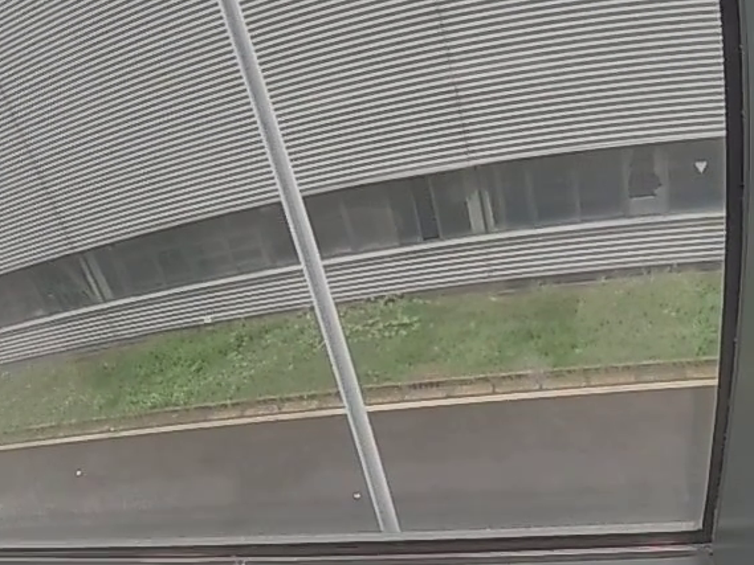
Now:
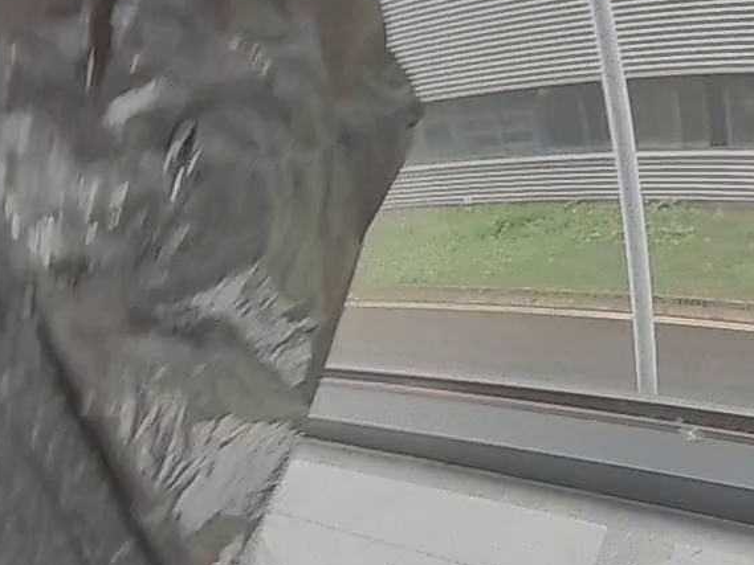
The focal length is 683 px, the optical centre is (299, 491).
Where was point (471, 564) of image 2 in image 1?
out of view
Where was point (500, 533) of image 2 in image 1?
out of view
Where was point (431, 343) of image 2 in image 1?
[52, 518]
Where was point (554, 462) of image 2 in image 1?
out of view
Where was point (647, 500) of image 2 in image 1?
out of view
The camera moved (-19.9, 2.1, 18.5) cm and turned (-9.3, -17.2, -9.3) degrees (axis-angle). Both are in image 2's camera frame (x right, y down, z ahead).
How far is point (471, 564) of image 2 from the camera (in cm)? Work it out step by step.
Same point in image 1: out of view, so can't triangulate
Estimated depth: about 66.2 cm
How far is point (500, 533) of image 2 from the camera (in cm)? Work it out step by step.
Same point in image 1: out of view, so can't triangulate
Estimated depth: about 67.4 cm
